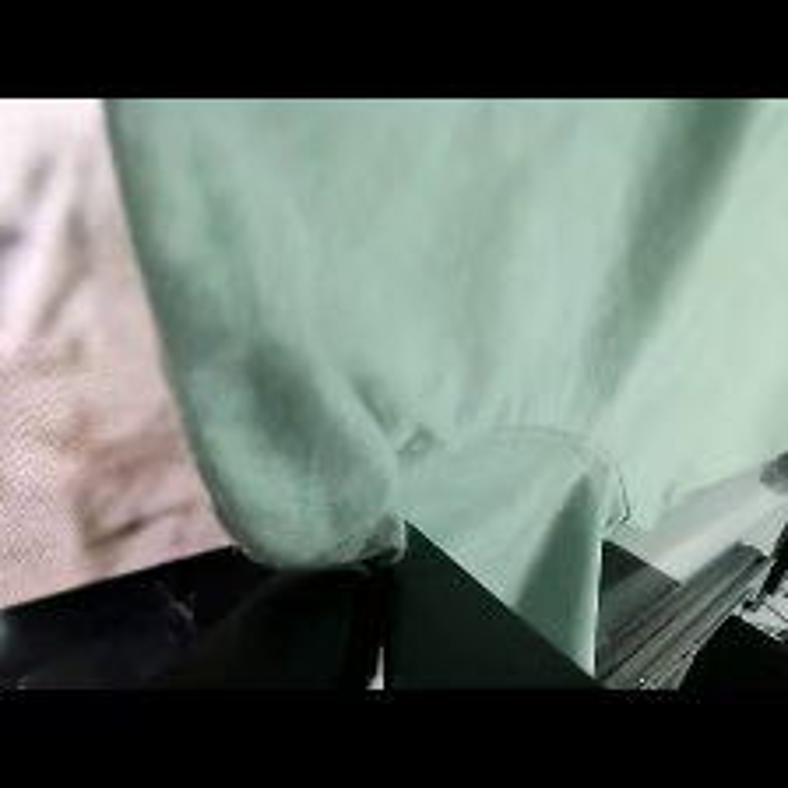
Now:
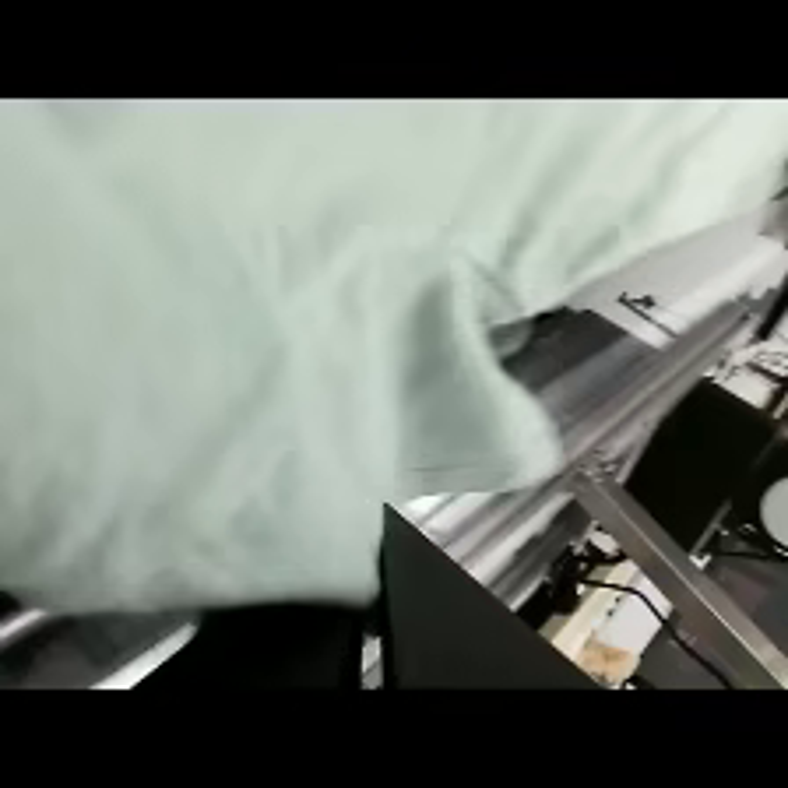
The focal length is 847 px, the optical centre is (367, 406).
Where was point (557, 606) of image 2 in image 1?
out of view
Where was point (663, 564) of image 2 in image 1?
out of view
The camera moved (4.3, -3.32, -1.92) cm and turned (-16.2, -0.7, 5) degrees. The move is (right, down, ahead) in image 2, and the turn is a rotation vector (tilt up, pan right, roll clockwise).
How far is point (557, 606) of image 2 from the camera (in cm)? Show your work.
Match in image 1: out of view, so can't triangulate
Estimated depth ~ 69.3 cm
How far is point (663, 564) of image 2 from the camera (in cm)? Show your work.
Match in image 1: out of view, so can't triangulate
Estimated depth ~ 44.6 cm
